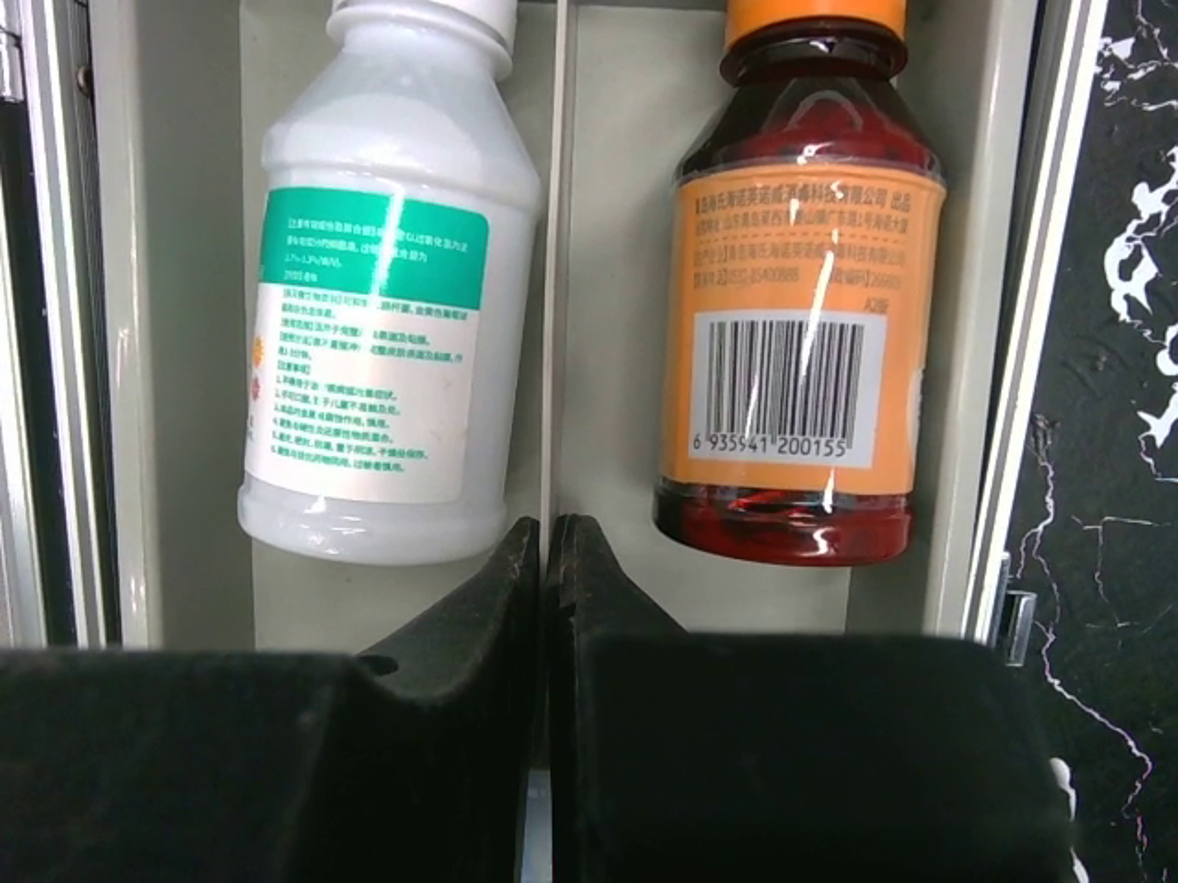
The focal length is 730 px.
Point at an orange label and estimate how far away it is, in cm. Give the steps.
Location: (803, 262)
Opposite edges: (791, 488), (812, 167)
Apparent size = √((812 − 791)² + (488 − 167)²) = 322 px
Real size ≈ 5.7 cm
Depth = focal length × real size / apparent size = 730 × 5.7 / 322 = 12.9 cm
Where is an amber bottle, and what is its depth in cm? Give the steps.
Location: (812, 192)
Opposite edges: (675, 270), (930, 288)
Apparent size = √((930 − 675)² + (288 − 270)²) = 256 px
Real size ≈ 4.8 cm
Depth = focal length × real size / apparent size = 730 × 4.8 / 256 = 13.7 cm
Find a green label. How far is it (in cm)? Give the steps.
Location: (337, 240)
Opposite edges: (368, 292), (381, 195)
Apparent size = √((381 − 368)² + (292 − 195)²) = 98 px
Real size ≈ 1.7 cm
Depth = focal length × real size / apparent size = 730 × 1.7 / 98 = 12.7 cm
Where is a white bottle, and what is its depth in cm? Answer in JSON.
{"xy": [402, 206], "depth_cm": 12.8}
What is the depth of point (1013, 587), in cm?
25.0
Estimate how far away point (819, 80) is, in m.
0.131
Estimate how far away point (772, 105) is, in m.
0.131
